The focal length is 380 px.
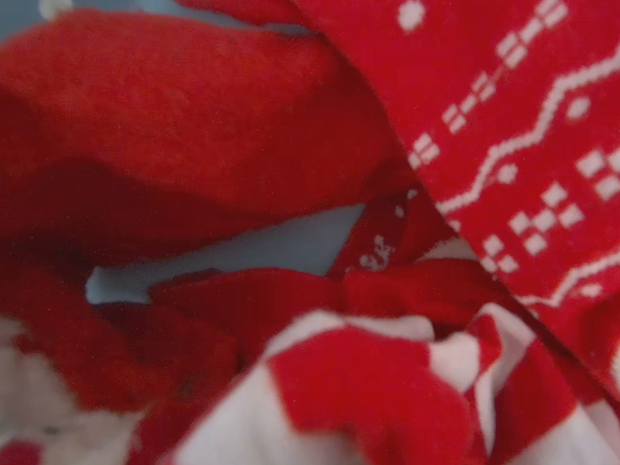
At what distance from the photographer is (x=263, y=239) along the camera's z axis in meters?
0.14

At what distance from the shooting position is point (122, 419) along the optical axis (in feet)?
0.35

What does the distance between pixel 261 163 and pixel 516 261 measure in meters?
0.07

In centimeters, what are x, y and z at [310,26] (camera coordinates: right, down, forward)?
(0.1, -4.7, 9.4)

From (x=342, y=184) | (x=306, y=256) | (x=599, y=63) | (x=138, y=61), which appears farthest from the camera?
(x=306, y=256)

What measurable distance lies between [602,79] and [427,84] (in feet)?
0.12

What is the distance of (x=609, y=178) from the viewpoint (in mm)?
64

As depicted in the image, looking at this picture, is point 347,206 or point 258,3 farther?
point 347,206

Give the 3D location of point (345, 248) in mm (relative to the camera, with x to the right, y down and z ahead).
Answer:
(13, 5, 128)

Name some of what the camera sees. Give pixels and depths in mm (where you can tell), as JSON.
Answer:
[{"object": "striped red sock", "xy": [359, 383]}, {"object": "red socks", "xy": [616, 103], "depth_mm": 61}]

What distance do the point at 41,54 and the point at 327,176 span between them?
6.4 centimetres

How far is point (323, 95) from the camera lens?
98mm

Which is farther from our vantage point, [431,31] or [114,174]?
[114,174]

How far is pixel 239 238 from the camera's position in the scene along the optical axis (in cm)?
13.8

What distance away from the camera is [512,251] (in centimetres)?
8.2

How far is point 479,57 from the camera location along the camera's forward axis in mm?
74

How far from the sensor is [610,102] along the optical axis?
62 millimetres

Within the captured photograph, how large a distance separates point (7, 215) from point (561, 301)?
131 mm
